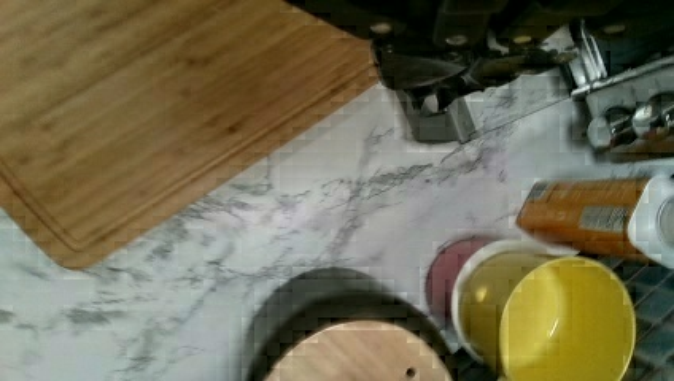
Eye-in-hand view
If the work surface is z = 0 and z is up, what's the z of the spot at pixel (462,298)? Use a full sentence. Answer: The spot at pixel (462,298) is 82 millimeters above the work surface.
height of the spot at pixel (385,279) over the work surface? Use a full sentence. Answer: The spot at pixel (385,279) is 0 millimeters above the work surface.
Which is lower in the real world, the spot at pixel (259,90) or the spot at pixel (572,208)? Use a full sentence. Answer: The one that's lower is the spot at pixel (259,90).
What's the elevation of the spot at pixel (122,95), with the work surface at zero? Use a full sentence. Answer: The spot at pixel (122,95) is 16 millimeters above the work surface.
